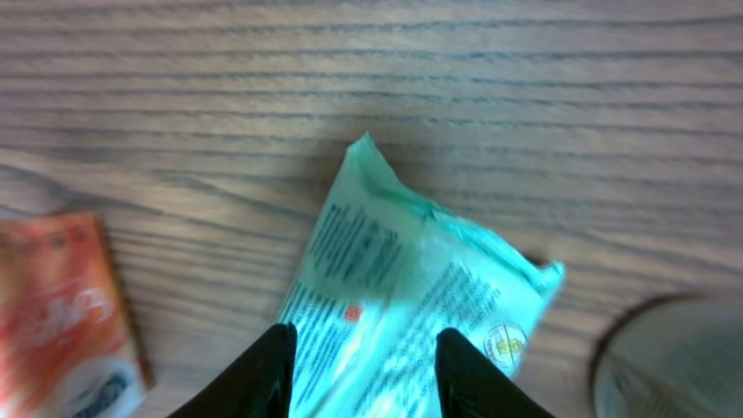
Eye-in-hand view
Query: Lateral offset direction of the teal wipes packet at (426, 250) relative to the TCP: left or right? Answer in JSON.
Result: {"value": "right"}
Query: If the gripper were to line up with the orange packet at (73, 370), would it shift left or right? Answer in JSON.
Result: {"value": "left"}
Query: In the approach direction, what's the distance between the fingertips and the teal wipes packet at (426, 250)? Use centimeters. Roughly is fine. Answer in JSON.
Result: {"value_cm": 3}
